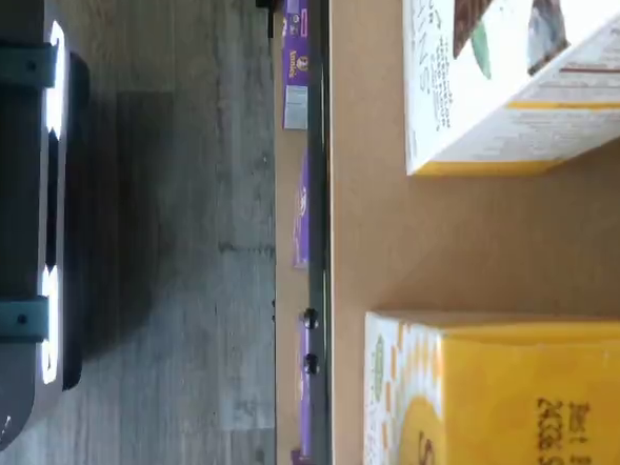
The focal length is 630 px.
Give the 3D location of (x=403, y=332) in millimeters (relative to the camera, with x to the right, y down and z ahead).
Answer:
(23, 25, 155)

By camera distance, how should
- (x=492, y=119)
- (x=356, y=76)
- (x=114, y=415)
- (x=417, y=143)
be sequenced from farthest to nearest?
(x=114, y=415) → (x=356, y=76) → (x=417, y=143) → (x=492, y=119)

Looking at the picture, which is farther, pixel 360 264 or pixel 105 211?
pixel 105 211

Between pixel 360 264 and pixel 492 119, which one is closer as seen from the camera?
pixel 492 119

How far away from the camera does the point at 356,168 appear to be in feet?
0.799

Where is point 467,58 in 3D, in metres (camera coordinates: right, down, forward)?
(0.042, -0.046, 0.169)

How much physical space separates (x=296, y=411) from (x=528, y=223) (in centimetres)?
67.5

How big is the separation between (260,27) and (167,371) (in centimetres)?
55.1

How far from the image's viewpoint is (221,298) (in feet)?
3.156

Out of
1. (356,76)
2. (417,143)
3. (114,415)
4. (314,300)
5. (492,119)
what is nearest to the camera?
(492,119)

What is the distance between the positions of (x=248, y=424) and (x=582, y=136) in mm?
839

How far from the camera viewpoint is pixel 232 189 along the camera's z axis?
3.223ft

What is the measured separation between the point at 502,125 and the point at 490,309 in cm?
9.3

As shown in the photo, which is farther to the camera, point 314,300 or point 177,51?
point 177,51

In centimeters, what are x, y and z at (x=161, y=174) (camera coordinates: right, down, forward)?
(-22.6, -8.9, 97.5)

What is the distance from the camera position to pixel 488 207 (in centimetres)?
24.6

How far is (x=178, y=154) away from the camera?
98.1cm

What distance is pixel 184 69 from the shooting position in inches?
39.26

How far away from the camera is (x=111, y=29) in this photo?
0.995m

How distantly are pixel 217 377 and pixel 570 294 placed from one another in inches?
30.22

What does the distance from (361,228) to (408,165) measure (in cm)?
3.0

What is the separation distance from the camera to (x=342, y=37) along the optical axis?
24.9cm

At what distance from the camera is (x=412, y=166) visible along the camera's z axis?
23.6 cm
